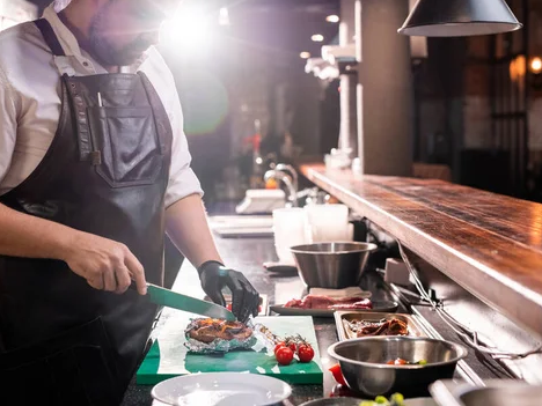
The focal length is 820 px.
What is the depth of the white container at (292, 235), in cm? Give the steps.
Edge pixels: (287, 207), (294, 264)
Physical span ≈ 24.3 cm
Apparent span = √((294 − 287)² + (264 − 207)²) = 57 px
Depth = focal length × physical span ÷ apparent span = 820 × 24.3 ÷ 57 = 349.6 cm
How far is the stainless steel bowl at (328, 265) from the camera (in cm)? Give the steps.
Edge pixels: (290, 248), (376, 248)
Physical span ≈ 30.8 cm
Apparent span = 376 − 290 = 86 px
Depth = focal length × physical span ÷ apparent span = 820 × 30.8 ÷ 86 = 293.7 cm
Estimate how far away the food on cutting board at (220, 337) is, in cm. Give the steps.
Edge pixels: (184, 339), (257, 339)
Physical span ≈ 18.0 cm
Apparent span = 257 − 184 = 73 px
Depth = focal length × physical span ÷ apparent span = 820 × 18.0 ÷ 73 = 202.2 cm
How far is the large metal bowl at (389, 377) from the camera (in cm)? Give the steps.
Edge pixels: (329, 355), (467, 352)
Physical span ≈ 26.4 cm
Apparent span = √((467 − 329)² + (355 − 352)²) = 138 px
Depth = focal length × physical span ÷ apparent span = 820 × 26.4 ÷ 138 = 156.9 cm
